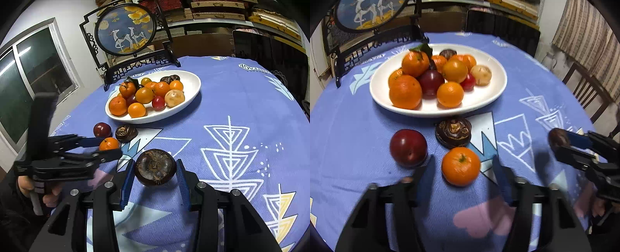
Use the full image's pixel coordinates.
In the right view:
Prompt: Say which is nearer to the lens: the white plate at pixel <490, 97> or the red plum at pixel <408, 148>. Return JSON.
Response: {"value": "red plum"}

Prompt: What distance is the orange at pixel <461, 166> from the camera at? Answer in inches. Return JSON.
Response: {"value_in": 4}

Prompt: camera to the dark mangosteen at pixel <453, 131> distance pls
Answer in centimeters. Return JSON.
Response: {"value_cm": 13}

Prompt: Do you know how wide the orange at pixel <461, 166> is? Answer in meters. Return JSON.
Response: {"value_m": 0.04}

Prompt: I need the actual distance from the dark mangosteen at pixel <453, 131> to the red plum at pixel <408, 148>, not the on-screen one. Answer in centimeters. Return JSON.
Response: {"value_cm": 5}

